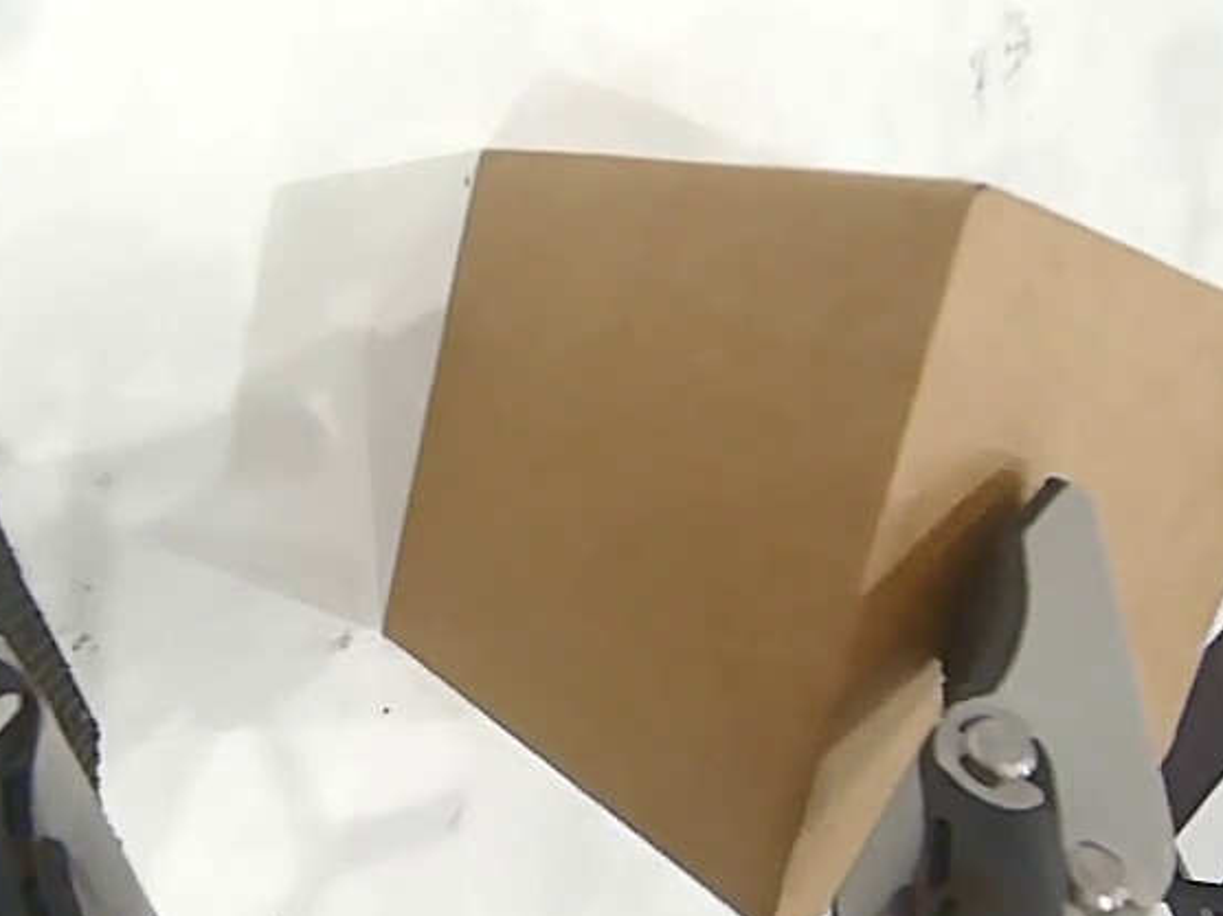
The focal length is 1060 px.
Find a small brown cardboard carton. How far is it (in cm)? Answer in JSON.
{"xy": [732, 422], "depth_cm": 11.7}
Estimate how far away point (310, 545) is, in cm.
16.1
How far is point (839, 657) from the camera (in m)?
0.109
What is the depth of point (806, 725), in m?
0.111
